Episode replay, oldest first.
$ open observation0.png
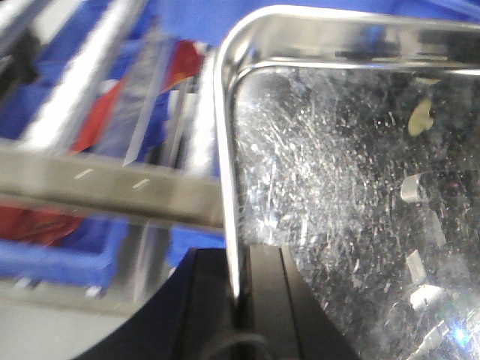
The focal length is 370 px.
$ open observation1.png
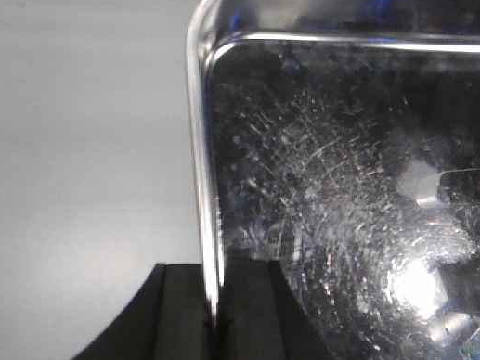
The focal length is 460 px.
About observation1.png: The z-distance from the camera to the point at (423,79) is one hundred seventy-nine millimetres.
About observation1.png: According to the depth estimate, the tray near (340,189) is one hundred sixty-two millimetres from the camera.
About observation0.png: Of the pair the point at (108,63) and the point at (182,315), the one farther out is the point at (108,63).
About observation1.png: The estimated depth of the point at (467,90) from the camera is one hundred eighty-nine millimetres.
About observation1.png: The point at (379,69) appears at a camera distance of one hundred seventy-three millimetres.
